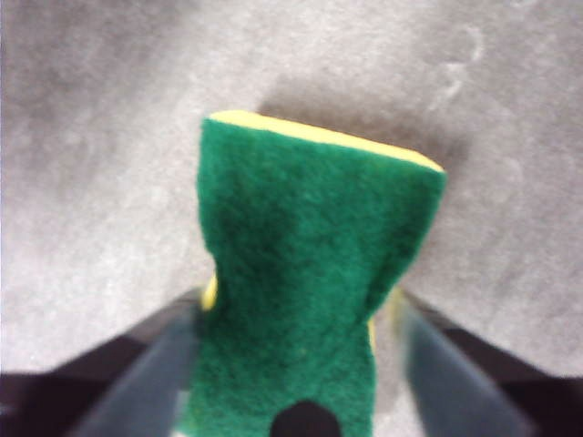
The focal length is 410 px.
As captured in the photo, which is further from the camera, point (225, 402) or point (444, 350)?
point (225, 402)

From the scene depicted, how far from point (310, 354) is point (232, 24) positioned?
11.2cm

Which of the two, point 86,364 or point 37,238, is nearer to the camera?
point 86,364

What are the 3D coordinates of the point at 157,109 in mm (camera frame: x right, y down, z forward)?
(-51, -39, 149)

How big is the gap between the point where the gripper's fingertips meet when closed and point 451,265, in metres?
0.055

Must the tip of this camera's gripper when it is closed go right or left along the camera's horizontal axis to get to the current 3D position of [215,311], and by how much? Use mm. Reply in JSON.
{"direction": "left", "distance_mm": 25}

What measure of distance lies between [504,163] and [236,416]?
0.385 feet

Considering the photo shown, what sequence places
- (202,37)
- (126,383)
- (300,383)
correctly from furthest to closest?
(202,37)
(300,383)
(126,383)

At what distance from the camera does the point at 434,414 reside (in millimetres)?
101

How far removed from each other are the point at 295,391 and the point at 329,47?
4.37 inches

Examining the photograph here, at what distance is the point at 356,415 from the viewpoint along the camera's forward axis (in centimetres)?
12.4

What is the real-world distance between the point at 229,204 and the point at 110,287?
0.250ft

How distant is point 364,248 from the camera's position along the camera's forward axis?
0.377 ft

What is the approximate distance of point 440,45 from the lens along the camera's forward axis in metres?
0.135

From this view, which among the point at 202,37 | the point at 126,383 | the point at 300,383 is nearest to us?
the point at 126,383

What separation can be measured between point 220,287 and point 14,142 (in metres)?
0.105

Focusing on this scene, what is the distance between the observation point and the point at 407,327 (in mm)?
114

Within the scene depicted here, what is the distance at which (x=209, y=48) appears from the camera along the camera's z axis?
0.472 feet

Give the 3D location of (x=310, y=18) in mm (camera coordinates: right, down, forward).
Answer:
(4, -67, 139)

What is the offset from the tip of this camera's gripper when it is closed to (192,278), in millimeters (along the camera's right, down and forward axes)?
(-40, -3, 21)

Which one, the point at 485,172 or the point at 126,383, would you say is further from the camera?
the point at 485,172

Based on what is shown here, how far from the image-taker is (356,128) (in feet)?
0.462

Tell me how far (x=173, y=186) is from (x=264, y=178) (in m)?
0.055

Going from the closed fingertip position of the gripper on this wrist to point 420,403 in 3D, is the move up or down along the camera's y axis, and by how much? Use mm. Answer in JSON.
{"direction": "down", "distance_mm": 23}

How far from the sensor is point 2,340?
0.168 metres

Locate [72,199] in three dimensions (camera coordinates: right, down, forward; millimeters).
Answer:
(-86, -7, 157)

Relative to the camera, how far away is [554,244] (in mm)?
138
